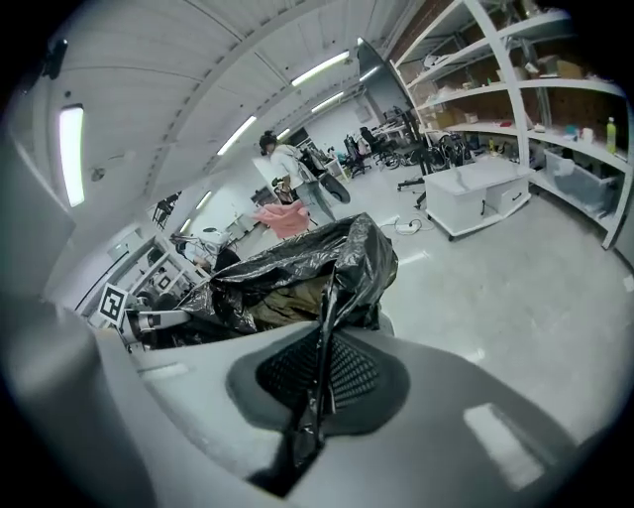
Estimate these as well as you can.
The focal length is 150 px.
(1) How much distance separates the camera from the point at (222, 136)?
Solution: It's about 2.82 m away.
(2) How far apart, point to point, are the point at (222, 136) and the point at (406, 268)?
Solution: Somewhere around 4.67 m.
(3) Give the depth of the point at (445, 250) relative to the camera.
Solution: Approximately 0.99 m.
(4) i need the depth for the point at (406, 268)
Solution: It's about 1.11 m away.
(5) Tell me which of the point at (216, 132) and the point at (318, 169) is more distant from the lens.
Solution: It would be the point at (216, 132).
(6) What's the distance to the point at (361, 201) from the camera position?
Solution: Its depth is about 2.60 m.
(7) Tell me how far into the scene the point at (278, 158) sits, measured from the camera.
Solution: 1.53 m, roughly.
